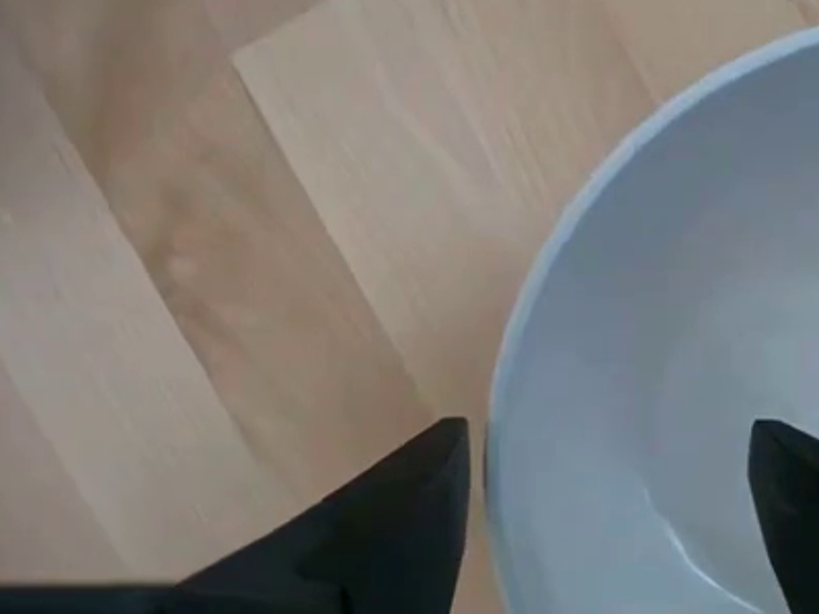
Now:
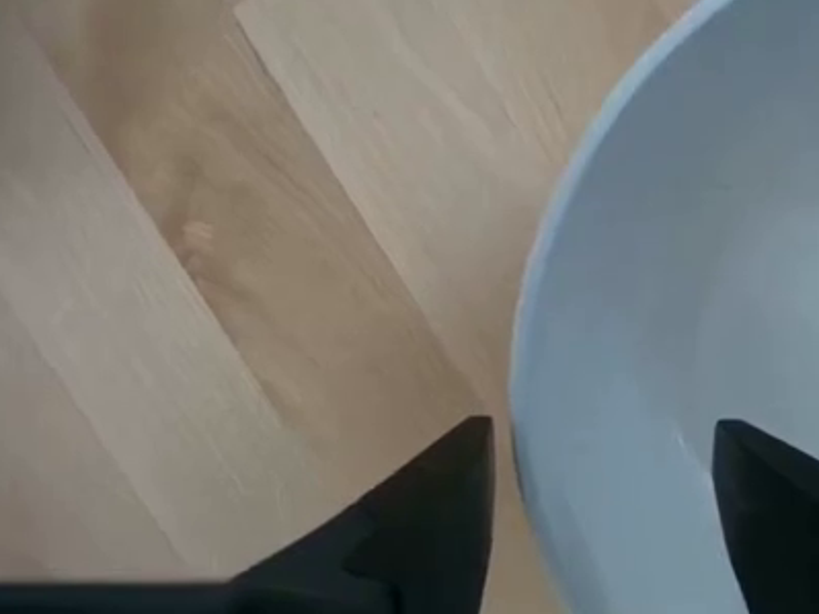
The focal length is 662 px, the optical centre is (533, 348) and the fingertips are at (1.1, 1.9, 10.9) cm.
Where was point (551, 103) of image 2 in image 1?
[534, 160]
